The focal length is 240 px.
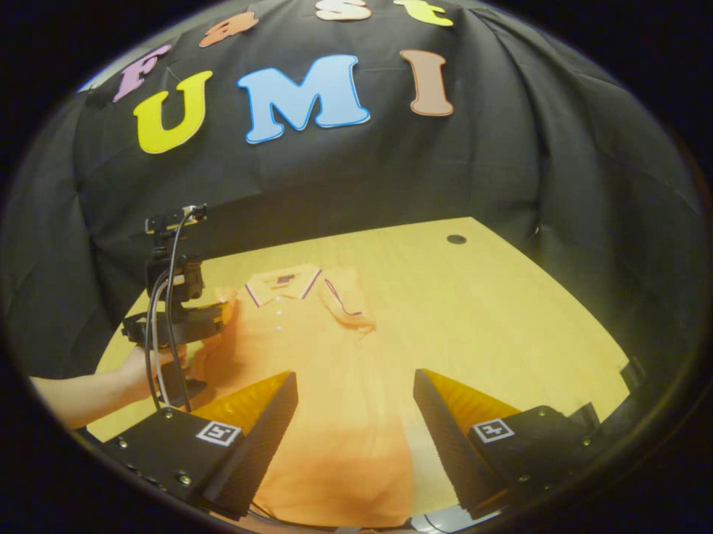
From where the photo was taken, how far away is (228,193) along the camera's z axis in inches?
23.07

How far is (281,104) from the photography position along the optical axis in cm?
47.8

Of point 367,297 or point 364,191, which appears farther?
point 364,191

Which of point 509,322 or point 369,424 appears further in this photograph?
point 509,322

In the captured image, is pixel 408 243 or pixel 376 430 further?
pixel 408 243

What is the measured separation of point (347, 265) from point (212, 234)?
1.483ft

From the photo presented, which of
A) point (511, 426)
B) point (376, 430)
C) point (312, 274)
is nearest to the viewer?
point (511, 426)

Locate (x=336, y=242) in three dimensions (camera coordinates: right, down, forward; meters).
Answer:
(-0.054, -0.075, 0.650)

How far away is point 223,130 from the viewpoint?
489mm

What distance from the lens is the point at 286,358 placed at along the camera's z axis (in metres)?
0.320

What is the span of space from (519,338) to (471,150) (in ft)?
2.038

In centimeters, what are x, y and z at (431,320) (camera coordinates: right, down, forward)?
(12.2, 9.8, 36.1)

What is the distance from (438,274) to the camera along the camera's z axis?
468mm

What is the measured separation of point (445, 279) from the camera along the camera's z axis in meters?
0.450

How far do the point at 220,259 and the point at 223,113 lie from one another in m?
0.515

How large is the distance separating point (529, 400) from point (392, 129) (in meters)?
0.733

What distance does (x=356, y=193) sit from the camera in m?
0.645

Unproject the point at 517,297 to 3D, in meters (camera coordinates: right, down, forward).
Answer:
(0.303, 0.062, 0.371)

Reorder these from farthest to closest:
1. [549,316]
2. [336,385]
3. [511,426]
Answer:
[549,316] > [336,385] > [511,426]

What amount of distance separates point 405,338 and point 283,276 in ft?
1.040

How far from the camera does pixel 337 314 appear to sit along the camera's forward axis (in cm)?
39.0

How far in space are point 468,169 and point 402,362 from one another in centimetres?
66.1

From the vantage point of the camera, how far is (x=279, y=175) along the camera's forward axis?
1.923 feet
